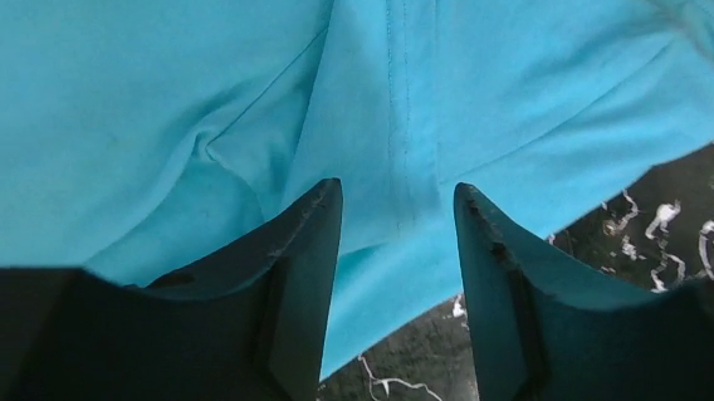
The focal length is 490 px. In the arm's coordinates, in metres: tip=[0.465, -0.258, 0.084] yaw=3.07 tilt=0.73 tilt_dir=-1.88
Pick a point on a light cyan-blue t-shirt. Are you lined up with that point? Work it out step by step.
Light cyan-blue t-shirt: at (404, 13)
Spot straight below the gripper: (372, 161)
Gap right in the picture ≈ 0.014 m
Gap up in the picture ≈ 0.059 m
Picture right, in the arm's axes = (cos(yaw), sin(yaw)) = (cos(3.07), sin(3.07)) = (-0.997, 0.072)
Picture up, in the arm's axes = (-sin(yaw), cos(yaw)) = (-0.072, -0.997)
Move = gap right × picture right + gap up × picture up = 0.014 × (-0.997, 0.072) + 0.059 × (-0.072, -0.997) = (-0.018, -0.058) m
Goal = tip + move = (0.465, -0.258) + (-0.018, -0.058) = (0.447, -0.316) m
Length of the move = √((-0.018)² + (-0.058)²) = 0.061 m
Lined up (within 0.02 m)? 0.061 ≥ 0.02, so no
